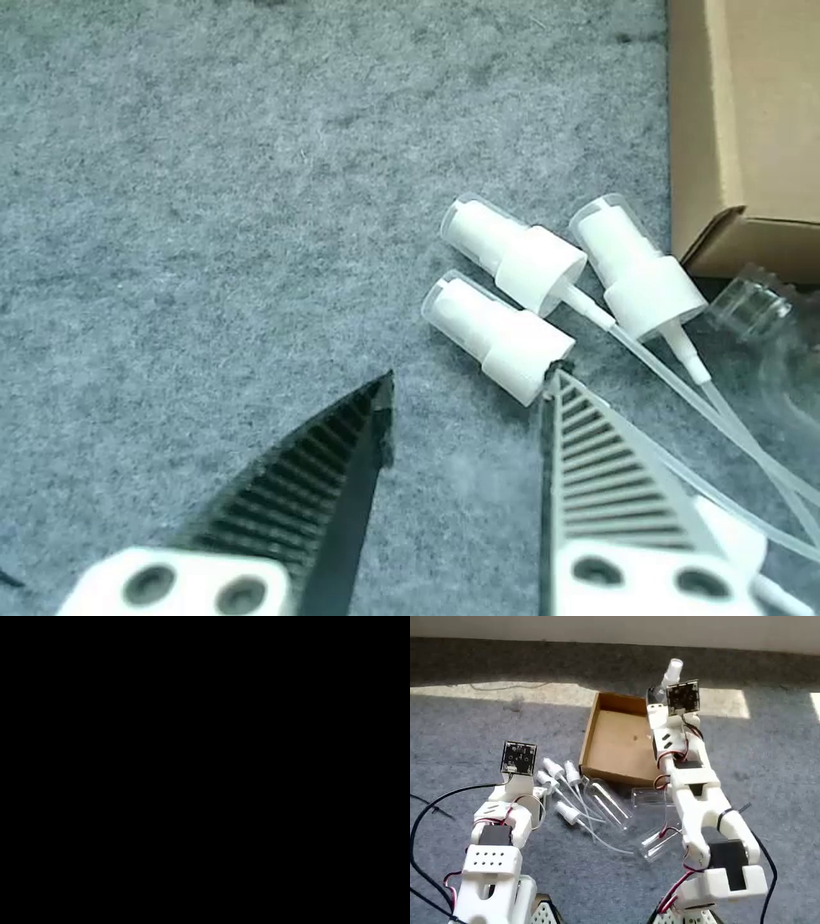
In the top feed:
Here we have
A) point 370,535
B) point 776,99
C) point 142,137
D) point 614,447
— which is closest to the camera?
point 614,447

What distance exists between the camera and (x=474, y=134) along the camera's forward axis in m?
0.199

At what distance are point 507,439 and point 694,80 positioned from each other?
4.70 inches

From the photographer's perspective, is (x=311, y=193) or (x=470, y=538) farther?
(x=311, y=193)

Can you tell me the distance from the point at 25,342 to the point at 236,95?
0.377 feet

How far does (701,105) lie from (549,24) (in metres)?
0.072

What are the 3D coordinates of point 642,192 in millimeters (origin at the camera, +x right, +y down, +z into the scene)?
(74, -36, 184)

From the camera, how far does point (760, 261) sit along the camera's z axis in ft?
0.520

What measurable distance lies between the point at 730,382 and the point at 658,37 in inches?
4.71

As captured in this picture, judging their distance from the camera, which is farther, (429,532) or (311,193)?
(311,193)

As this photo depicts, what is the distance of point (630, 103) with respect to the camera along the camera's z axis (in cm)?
19.4

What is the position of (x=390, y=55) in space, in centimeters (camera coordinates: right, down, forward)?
(-0.7, -9.2, 21.4)

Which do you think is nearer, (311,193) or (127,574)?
(127,574)

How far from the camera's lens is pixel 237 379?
0.185 m

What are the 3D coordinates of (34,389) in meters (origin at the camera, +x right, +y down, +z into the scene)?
(-0.126, 0.028, 0.194)

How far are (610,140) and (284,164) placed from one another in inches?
4.40

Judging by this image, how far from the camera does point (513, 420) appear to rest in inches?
6.64

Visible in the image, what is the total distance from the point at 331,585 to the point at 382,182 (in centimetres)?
13.9

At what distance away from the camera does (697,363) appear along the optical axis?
0.160 metres

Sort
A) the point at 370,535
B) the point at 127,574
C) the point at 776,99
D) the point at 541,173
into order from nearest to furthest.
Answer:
1. the point at 127,574
2. the point at 776,99
3. the point at 370,535
4. the point at 541,173

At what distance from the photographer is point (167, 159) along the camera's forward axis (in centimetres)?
21.4

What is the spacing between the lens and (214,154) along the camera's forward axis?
0.212 meters

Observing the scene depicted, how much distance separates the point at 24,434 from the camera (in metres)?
0.190
